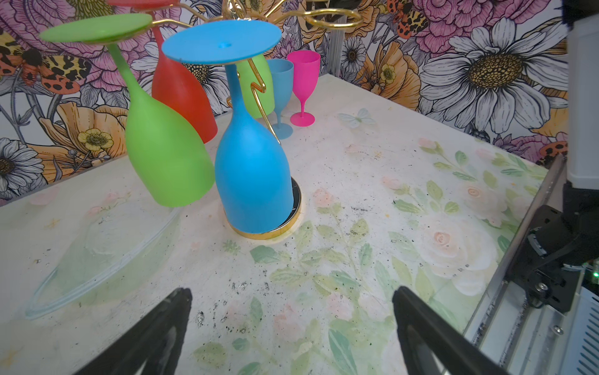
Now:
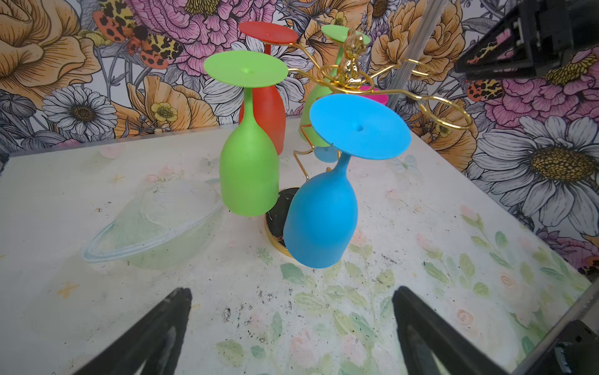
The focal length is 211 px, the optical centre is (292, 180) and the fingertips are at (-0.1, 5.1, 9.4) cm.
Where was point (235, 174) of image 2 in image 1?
[147, 161]
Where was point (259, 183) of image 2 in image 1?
[176, 161]
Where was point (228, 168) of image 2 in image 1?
[139, 157]
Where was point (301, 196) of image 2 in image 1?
[217, 156]
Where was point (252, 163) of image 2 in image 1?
[159, 141]
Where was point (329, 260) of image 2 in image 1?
[276, 218]
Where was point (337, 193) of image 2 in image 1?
[247, 137]
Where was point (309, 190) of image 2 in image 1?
[224, 147]
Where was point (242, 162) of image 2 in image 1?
[149, 144]
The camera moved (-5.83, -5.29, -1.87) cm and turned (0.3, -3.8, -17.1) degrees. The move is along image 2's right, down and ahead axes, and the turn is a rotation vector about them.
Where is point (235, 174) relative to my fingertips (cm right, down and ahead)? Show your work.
Same point in image 1: (147, 161)
Lens distortion: small
Without the rotation = (147, 161) rotated by (-0.3, 3.8, 17.1) degrees = (178, 125)
Disparity in x = 178 - 235 = -57 px
Pixels from centre = 178 - 292 = -114 px
Depth = (focal length * move right - pixels from centre * move ahead) / disparity = (211 * (-5.83) - (-114) * (-1.87)) / (-57) = (-1230.13 - 213.18) / (-57) = -1443.31 / (-57) = 25.3 cm
Right of the camera = (x - centre x) * depth / focal length = (235 - 292) * 25.3 / 211 = -6.8 cm
Down from the camera = (y - centre y) * depth / focal length = (174 - 180) * 25.3 / 211 = -0.7 cm
From the fingertips = (right, down, depth) - fingertips = (-6.8, -0.7, 25.3) - (-0.1, 5.1, 9.4) = (-6.7, -5.8, 15.9) cm
Between the fingers? no
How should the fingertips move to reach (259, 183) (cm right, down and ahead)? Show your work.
Same point in image 1: (176, 161)
Lens distortion: small
Without the rotation = (176, 161) rotated by (-0.3, 3.8, 17.1) degrees = (204, 133)
Disparity in x = 204 - 259 = -55 px
Pixels from centre = 204 - 292 = -88 px
Depth = (focal length * move right - pixels from centre * move ahead) / disparity = (211 * (-5.83) - (-88) * (-1.87)) / (-55) = (-1230.13 - 164.56) / (-55) = -1394.69 / (-55) = 25.4 cm
Right of the camera = (x - centre x) * depth / focal length = (259 - 292) * 25.4 / 211 = -4.0 cm
Down from the camera = (y - centre y) * depth / focal length = (183 - 180) * 25.4 / 211 = 0.4 cm
From the fingertips = (right, down, depth) - fingertips = (-4.0, 0.4, 25.4) - (-0.1, 5.1, 9.4) = (-3.9, -4.7, 16.0) cm
Between the fingers? no
